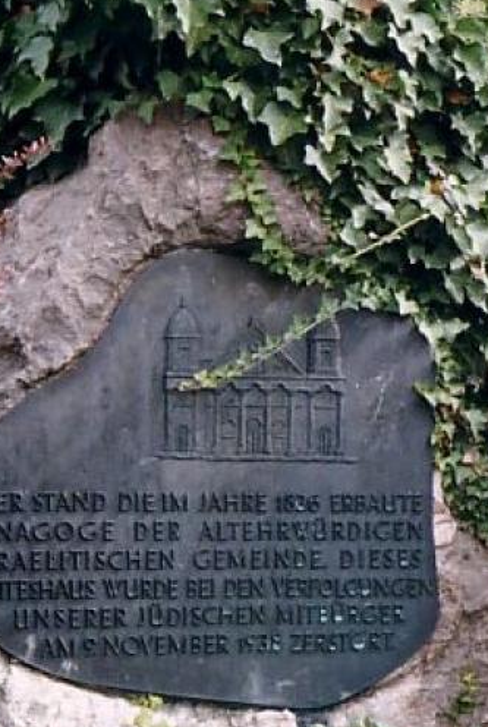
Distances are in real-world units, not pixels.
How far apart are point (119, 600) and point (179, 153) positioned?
4.56 feet

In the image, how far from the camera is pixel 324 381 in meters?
4.77

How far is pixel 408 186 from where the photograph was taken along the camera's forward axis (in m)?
4.88

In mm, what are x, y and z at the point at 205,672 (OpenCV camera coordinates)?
(-118, 952, 4599)

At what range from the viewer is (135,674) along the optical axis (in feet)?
14.8

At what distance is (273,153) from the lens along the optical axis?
4739 mm

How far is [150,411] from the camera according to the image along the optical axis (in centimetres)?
458

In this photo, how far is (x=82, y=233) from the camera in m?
4.56

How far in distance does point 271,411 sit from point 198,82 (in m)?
1.05

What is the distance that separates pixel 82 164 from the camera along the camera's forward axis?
4787 millimetres

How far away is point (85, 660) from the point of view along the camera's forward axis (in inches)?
176

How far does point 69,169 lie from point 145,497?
1.11 m

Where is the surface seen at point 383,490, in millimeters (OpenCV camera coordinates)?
(450, 410, 4836)

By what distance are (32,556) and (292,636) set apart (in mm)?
885

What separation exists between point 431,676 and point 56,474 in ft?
4.66

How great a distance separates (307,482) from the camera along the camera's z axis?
15.6 ft

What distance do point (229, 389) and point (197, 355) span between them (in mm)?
150

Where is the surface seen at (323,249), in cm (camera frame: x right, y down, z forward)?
(25, -36, 478)
